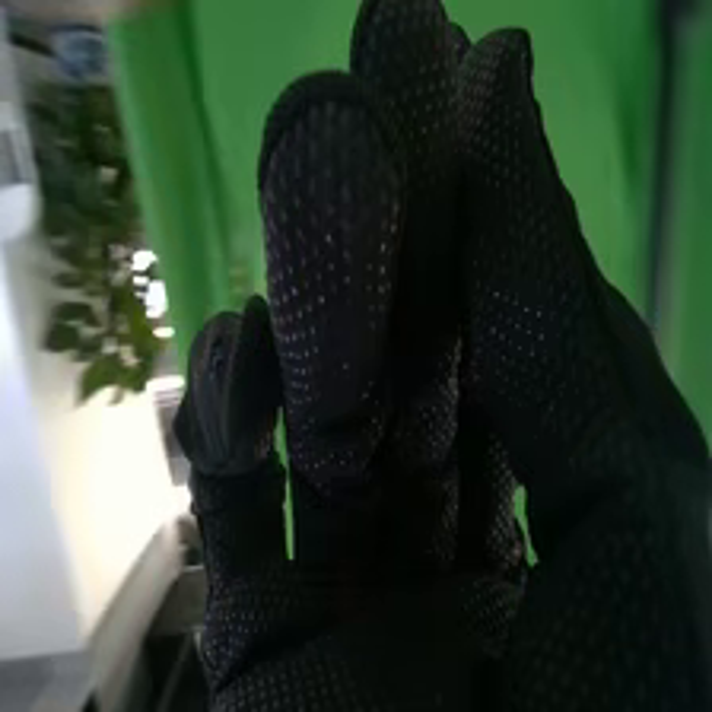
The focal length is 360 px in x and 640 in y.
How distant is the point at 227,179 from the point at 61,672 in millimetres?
2636

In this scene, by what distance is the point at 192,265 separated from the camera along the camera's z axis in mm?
1223

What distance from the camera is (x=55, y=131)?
7.443 feet

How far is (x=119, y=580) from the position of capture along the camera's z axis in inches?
106.49

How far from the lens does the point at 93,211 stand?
2380 millimetres

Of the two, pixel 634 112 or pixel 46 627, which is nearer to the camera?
pixel 634 112

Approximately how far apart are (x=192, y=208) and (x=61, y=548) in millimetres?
2132

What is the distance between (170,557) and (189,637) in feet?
1.749

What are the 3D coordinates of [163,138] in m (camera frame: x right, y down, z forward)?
(-0.636, -0.393, 1.158)

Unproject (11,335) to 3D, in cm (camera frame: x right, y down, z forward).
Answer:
(-212.6, -6.2, 217.5)

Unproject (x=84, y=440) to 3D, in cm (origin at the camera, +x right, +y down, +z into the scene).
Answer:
(-193.6, 34.4, 250.3)

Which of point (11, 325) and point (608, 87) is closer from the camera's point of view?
point (608, 87)

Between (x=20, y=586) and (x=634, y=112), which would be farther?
(x=20, y=586)

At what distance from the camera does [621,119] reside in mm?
1051

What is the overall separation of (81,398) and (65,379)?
4.82 inches

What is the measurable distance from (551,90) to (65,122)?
2791mm

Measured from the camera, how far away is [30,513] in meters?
2.346

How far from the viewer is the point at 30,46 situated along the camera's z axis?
2215 millimetres

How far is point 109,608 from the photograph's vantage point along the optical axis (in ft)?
8.601

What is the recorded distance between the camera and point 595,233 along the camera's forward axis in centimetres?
110.3

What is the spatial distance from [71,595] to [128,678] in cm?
56.6
